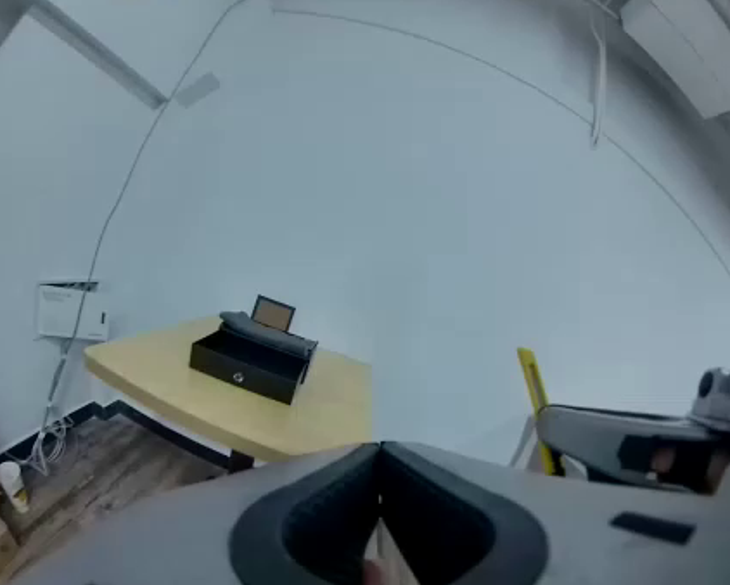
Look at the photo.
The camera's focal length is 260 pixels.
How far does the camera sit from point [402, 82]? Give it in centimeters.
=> Roughly 91 centimeters from the viewpoint.
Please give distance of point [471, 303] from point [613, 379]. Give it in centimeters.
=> Looks like 96 centimeters.
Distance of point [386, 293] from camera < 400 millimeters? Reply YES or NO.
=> NO
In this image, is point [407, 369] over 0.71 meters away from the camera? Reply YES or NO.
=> YES
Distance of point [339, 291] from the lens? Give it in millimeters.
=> It's about 945 millimeters away.
